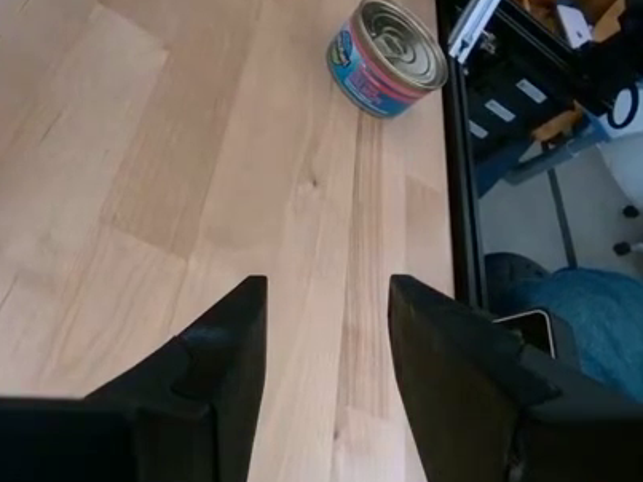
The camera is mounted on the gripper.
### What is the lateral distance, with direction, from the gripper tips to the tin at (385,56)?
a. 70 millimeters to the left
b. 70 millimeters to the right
b. 70 millimeters to the right

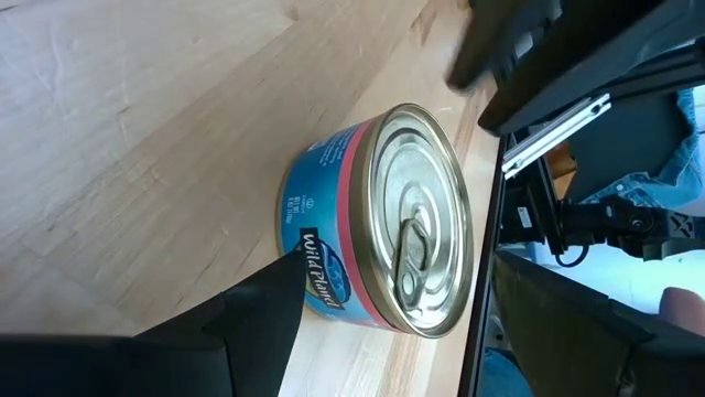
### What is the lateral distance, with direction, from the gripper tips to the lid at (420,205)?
13 millimeters to the right

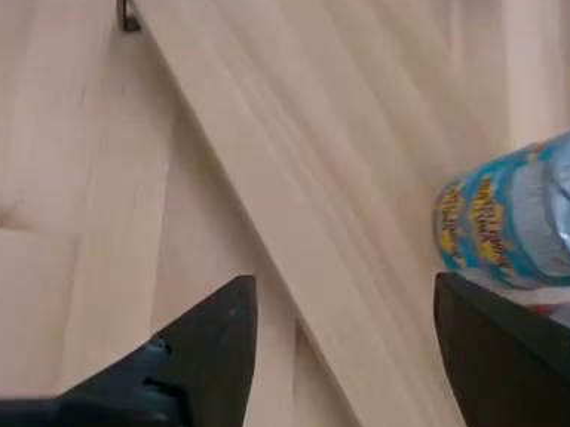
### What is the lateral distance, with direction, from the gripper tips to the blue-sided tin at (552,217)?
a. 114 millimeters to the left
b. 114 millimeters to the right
b. 114 millimeters to the right

